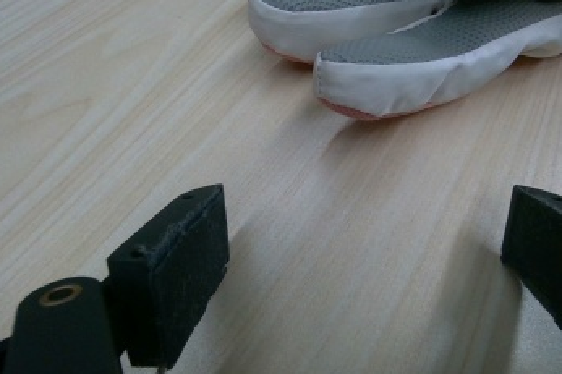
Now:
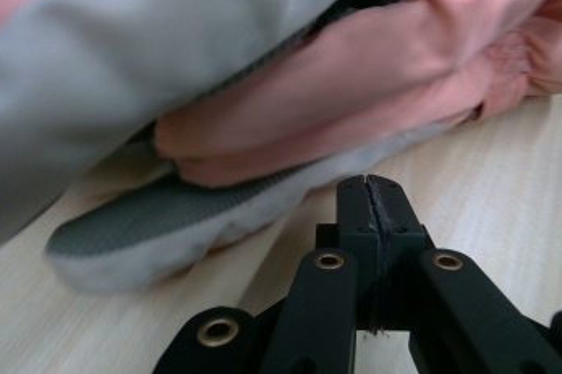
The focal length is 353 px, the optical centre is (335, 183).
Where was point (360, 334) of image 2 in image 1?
hidden
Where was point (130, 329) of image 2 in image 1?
[345, 173]
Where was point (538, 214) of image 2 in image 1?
out of view
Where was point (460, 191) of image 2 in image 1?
out of view
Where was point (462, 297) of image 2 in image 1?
on the gripper
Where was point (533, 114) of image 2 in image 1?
out of view
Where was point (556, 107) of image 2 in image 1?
out of view
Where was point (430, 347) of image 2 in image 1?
on the gripper
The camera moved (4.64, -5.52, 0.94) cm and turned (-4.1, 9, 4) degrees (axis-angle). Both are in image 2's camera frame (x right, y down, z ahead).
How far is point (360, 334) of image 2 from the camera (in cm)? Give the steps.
Match in image 1: hidden, so can't triangulate
Estimated depth ≈ 10.9 cm
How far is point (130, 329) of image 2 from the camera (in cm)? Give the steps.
Match in image 1: (345, 173)
Lens distortion: small
Without the rotation = (345, 173) rotated by (4.1, -9, -4) degrees = (288, 149)
Disparity in y = 149 - 329 = -180 px
Pixels from centre = 149 - 183 = -34 px
Depth = (focal length × move down - pixels from centre × move ahead) / disparity = (353 × (-5.52) - (-34) × 0.94) / (-180) = (-1948.56 - (-31.96)) / (-180) = -1916.6 / (-180) = 10.6 cm
